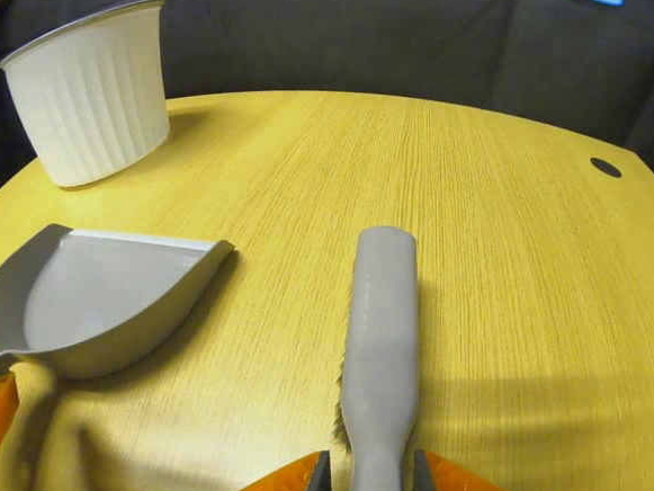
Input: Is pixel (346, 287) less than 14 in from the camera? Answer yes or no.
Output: yes
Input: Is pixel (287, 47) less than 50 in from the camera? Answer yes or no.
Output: yes
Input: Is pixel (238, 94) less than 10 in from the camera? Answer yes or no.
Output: no
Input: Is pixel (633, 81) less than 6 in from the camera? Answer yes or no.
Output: no
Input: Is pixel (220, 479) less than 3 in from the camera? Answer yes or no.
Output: no
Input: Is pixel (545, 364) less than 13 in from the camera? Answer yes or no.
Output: yes
